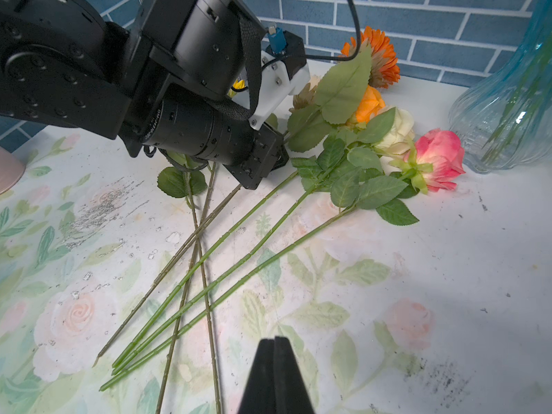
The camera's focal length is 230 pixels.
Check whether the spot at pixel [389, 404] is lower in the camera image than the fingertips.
yes
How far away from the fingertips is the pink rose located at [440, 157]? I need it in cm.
30.5 cm
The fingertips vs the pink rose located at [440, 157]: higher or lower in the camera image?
lower
